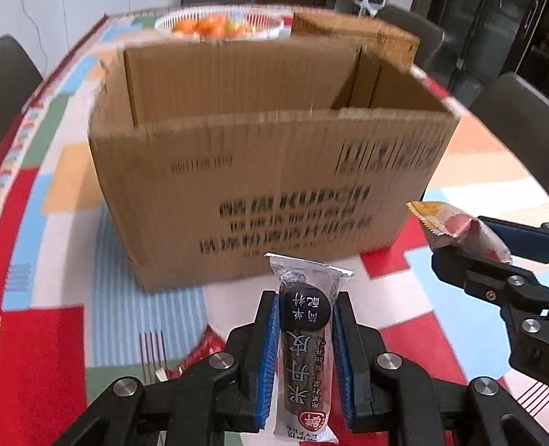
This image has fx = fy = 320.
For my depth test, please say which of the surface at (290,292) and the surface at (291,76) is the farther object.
surface at (291,76)
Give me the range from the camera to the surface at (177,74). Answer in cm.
24.9
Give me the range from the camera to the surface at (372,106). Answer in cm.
28.7
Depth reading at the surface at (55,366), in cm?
19.1
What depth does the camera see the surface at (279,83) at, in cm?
28.4
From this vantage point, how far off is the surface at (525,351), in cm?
7.4
